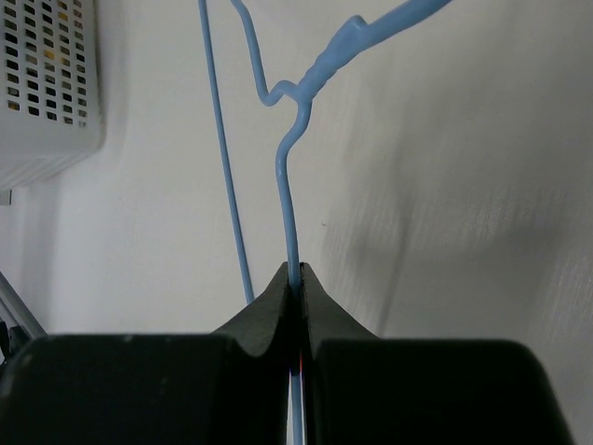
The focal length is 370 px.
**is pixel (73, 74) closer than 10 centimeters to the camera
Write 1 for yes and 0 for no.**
0

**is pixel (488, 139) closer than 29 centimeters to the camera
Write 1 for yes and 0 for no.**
1

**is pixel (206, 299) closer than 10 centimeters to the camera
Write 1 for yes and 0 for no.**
0

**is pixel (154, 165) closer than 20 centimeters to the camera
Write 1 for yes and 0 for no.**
0

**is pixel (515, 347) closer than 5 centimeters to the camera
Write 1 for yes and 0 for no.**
1

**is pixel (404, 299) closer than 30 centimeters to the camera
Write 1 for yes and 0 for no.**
1

